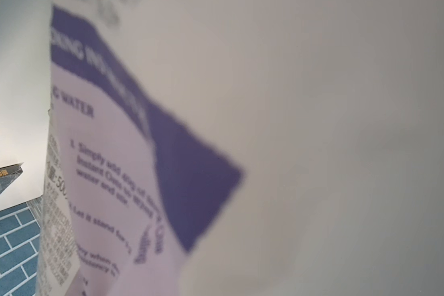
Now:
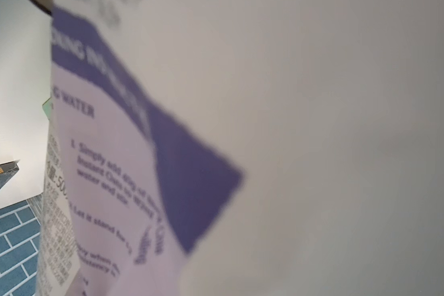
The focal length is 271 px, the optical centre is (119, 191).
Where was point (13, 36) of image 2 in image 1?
[26, 48]
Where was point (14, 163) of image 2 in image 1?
[18, 166]
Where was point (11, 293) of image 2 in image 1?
[10, 294]
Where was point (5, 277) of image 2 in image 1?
[5, 277]
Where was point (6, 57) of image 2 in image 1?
[18, 67]
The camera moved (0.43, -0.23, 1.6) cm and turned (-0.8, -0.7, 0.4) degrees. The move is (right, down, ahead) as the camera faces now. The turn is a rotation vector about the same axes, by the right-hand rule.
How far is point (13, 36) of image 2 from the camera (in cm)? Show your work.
In image 1: (26, 48)
Lens distortion: small, but non-square pixels can throw off triangulation
Depth ≈ 18.4 cm
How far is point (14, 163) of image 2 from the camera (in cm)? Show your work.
In image 1: (18, 166)
Lens distortion: small
Corrected for the turn = (18, 166) rotated by (0.8, 0.7, -0.4) degrees = (21, 163)
Parallax in x = 21 - 14 = 7 px, too small to triangulate
Depth ≈ 40.9 cm
